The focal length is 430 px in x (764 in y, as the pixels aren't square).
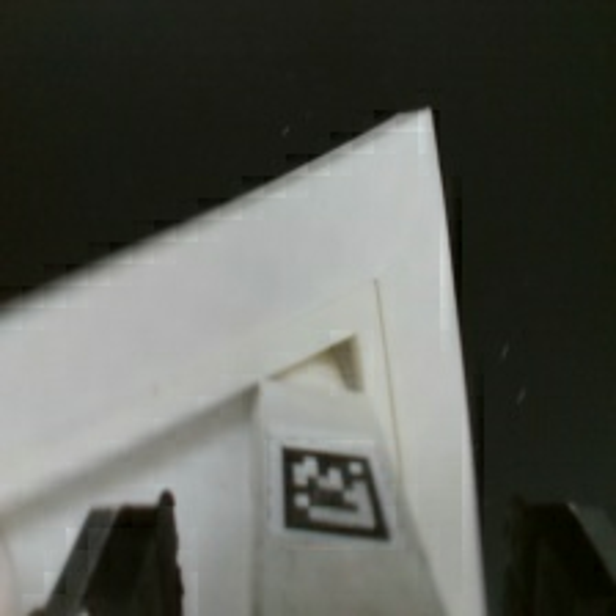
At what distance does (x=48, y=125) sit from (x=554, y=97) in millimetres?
163

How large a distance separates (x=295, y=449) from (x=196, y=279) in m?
0.038

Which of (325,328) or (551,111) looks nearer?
(325,328)

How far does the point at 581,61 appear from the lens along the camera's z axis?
148 mm

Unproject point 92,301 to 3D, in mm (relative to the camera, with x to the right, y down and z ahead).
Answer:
(-57, 0, 112)

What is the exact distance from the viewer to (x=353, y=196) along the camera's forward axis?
0.117 metres

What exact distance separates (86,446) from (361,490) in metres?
0.075

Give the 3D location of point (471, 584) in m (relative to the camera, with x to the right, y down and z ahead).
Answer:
(0.049, 0.048, 0.134)

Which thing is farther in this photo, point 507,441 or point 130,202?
point 507,441

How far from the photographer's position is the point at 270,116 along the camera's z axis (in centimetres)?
13.9

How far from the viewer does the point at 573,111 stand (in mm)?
150

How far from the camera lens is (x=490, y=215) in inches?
5.94

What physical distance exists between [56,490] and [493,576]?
0.158m

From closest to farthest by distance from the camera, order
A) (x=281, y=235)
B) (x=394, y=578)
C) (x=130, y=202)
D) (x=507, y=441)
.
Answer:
(x=394, y=578) → (x=281, y=235) → (x=130, y=202) → (x=507, y=441)

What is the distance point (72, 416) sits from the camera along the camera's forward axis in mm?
115

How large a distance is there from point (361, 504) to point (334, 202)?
4.8 centimetres

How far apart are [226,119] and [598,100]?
4.98 inches

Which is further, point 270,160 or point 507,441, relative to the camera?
point 507,441

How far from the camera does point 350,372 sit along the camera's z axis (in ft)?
0.407

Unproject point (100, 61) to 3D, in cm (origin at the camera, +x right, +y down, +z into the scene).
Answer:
(-6.4, -4.1, 13.1)

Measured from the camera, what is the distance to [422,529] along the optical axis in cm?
13.0

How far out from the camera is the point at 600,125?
151 millimetres

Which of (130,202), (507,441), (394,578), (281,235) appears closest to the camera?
(394,578)
